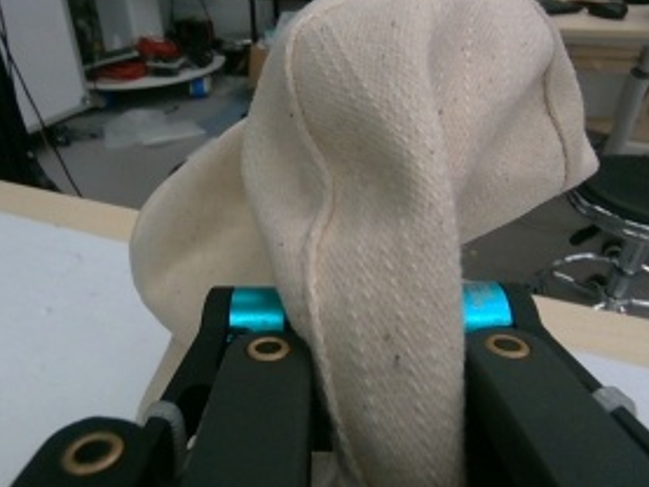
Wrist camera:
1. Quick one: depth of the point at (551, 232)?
~1.667 meters
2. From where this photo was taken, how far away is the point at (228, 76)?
~3.170 meters
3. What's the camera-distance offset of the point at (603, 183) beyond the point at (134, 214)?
~0.539 meters
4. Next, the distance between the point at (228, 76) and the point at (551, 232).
~2.251 meters
